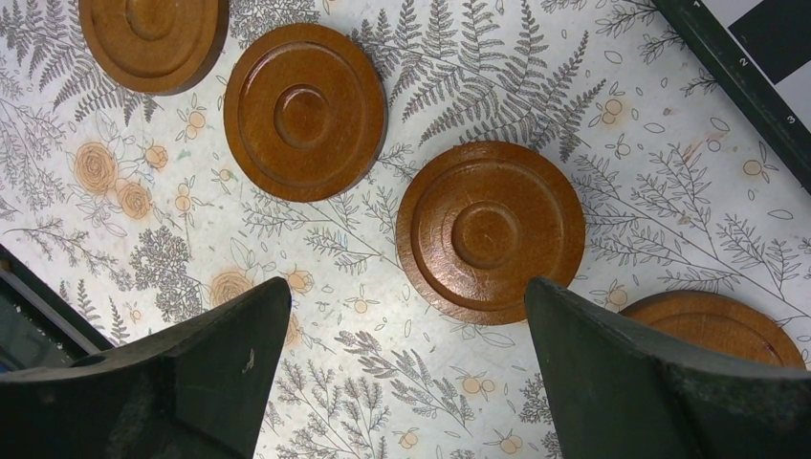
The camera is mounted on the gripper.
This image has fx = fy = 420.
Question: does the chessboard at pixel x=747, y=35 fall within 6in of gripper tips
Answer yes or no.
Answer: No.

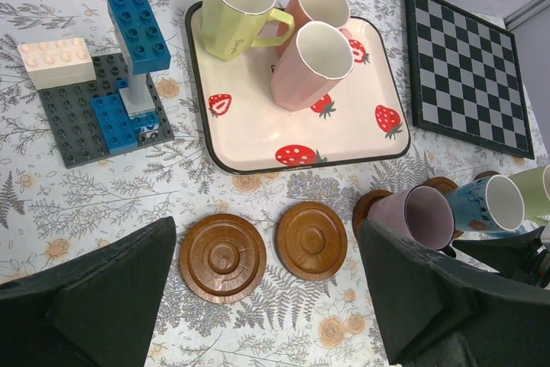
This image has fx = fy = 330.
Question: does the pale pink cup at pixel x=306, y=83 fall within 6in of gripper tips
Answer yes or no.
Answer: No.

